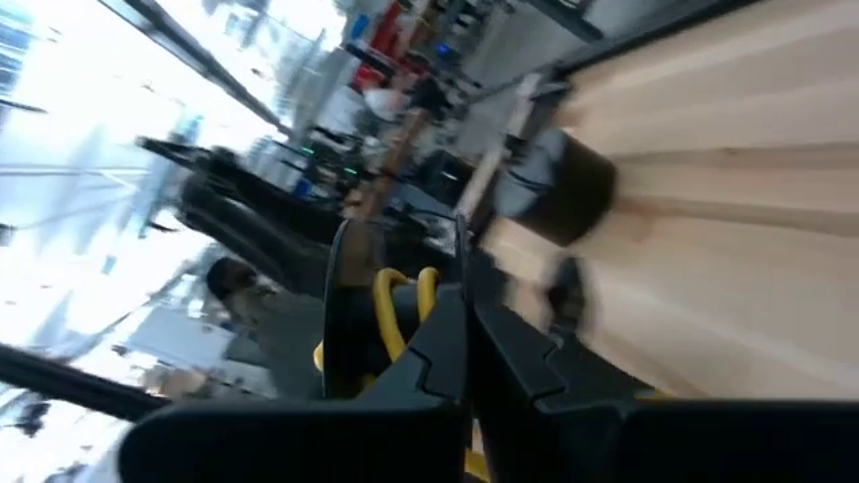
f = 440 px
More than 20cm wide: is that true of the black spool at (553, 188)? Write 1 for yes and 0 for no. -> 0
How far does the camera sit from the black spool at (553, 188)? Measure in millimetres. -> About 407mm.
